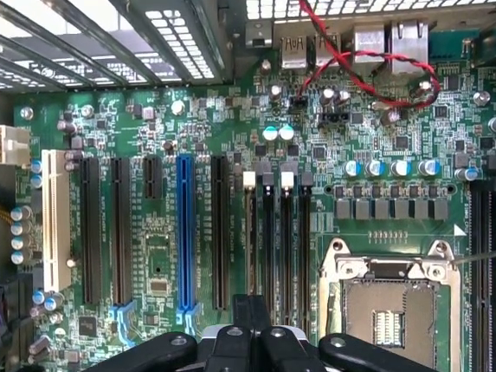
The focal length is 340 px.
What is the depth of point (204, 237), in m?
0.208
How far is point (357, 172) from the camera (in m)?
0.188
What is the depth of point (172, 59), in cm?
16.0
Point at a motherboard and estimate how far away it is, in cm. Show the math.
Position in the image: (175, 200)
Edge pixels: (19, 206), (490, 205)
Size in the image = sqrt((490 - 19)**2 + (206 - 205)**2) = 471 px
Actual size ~ 28.2 cm
Depth = focal length * actual size / size in the image = 340 * 28.2 / 471 = 20.4 cm
